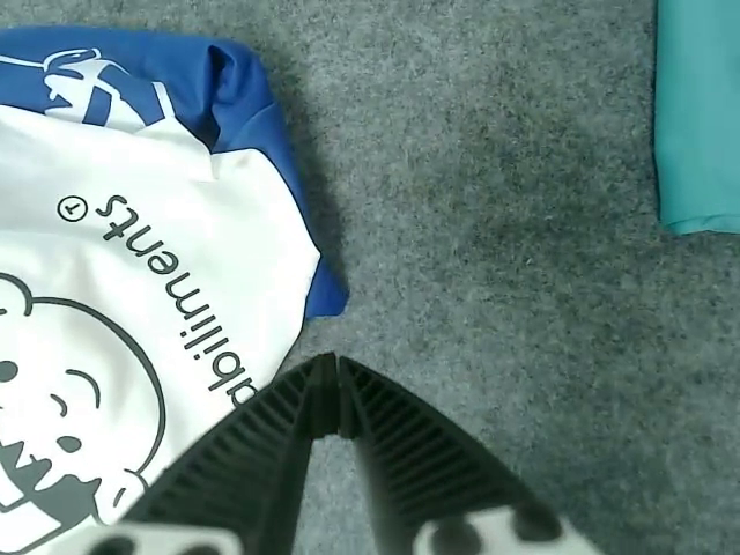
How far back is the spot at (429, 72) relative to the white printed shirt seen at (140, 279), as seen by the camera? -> 42 millimeters.
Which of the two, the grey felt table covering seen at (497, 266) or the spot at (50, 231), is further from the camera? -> The grey felt table covering seen at (497, 266).
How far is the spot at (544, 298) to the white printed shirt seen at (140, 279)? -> 188 millimeters.
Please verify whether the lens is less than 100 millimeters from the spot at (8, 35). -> No.
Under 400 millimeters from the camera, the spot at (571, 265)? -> Yes.
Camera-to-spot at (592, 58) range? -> 261 millimeters.
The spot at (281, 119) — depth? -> 242 millimeters.
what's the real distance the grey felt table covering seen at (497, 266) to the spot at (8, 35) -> 261 millimeters.
